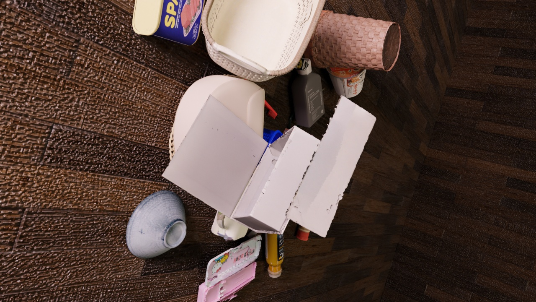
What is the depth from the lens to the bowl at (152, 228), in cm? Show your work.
Edge pixels: (156, 192), (156, 256)
Physical size across the line of sight ≈ 12.2 cm
Size in the image = 256 − 192 = 64 px
Focal length ≈ 380 px
Distance = focal length × physical size ÷ size in the image = 380 × 12.2 ÷ 64 = 72.4 cm
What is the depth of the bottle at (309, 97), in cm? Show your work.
Edge pixels: (302, 58), (310, 127)
Physical size across the line of sight ≈ 18.3 cm
Size in the image = √((310 − 302)² + (127 − 58)²) = 69 px
Distance = focal length × physical size ÷ size in the image = 380 × 18.3 ÷ 69 = 100.8 cm
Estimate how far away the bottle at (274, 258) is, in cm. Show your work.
Edge pixels: (274, 233), (274, 278)
Physical size across the line of sight ≈ 12.9 cm
Size in the image = 278 − 233 = 45 px
Distance = focal length × physical size ÷ size in the image = 380 × 12.9 ÷ 45 = 108.9 cm
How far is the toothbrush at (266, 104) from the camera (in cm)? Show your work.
Edge pixels: (237, 76), (275, 118)
Physical size across the line of sight ≈ 13.2 cm
Size in the image = √((275 − 237)² + (118 − 76)²) = 57 px
Distance = focal length × physical size ÷ size in the image = 380 × 13.2 ÷ 57 = 88.0 cm
